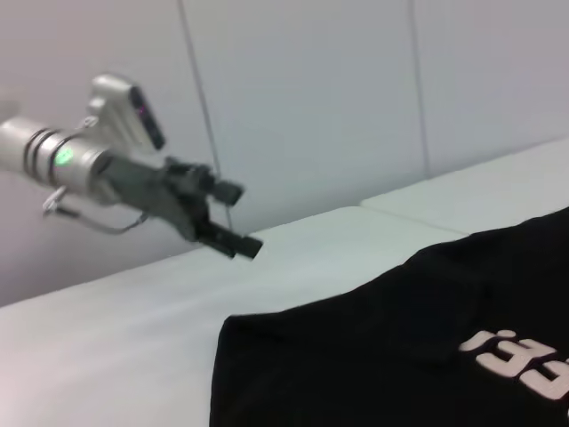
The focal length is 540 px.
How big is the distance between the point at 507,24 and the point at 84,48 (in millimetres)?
737

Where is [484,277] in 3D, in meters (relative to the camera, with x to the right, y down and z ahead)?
(0.189, 0.061, 0.528)

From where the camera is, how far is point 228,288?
2.082 ft

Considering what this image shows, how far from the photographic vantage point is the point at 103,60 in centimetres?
77.2

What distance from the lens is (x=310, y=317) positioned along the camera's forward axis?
496 millimetres

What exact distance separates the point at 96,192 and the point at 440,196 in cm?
55.2

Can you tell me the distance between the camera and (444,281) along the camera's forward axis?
20.43 inches

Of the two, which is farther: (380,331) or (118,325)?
(118,325)

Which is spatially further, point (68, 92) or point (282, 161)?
point (282, 161)

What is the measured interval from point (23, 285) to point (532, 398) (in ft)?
2.283

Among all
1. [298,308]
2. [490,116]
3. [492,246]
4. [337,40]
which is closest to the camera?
[298,308]

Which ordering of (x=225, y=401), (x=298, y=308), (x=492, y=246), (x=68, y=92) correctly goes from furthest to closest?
(x=68, y=92) → (x=492, y=246) → (x=298, y=308) → (x=225, y=401)

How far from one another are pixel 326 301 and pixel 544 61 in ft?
2.593

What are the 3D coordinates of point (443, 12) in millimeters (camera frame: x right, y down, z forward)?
(269, -353, 951)

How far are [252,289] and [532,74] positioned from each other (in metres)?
0.754

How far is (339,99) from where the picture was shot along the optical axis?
0.916m

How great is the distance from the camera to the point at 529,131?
1.073 m

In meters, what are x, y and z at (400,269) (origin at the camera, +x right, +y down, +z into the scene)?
(0.113, 0.056, 0.550)

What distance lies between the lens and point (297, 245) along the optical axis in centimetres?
74.3

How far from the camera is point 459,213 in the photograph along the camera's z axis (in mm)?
756

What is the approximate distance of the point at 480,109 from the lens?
1023 millimetres

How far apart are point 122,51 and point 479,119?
65.1cm

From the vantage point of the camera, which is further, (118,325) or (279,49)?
(279,49)
